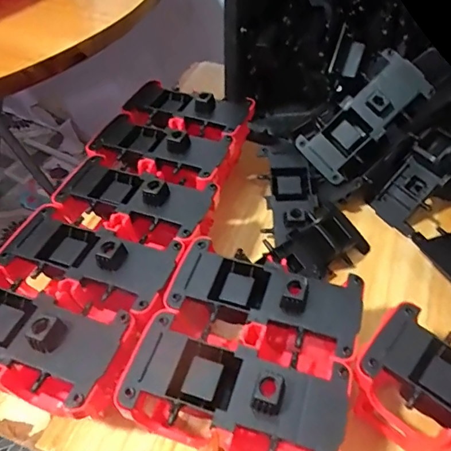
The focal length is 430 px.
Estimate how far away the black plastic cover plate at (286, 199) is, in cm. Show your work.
Opposite edges: (268, 146), (284, 241)
Real size ≈ 11.4 cm
Apparent size = √((284 - 268)² + (241 - 146)²) = 96 px
Depth = focal length · real size / apparent size = 430 · 11.4 / 96 = 51.1 cm
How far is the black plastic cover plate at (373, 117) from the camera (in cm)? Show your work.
Opposite edges: (415, 66), (315, 168)
Real size ≈ 16.7 cm
Apparent size = √((415 - 315)² + (168 - 66)²) = 143 px
Depth = focal length · real size / apparent size = 430 · 16.7 / 143 = 50.2 cm
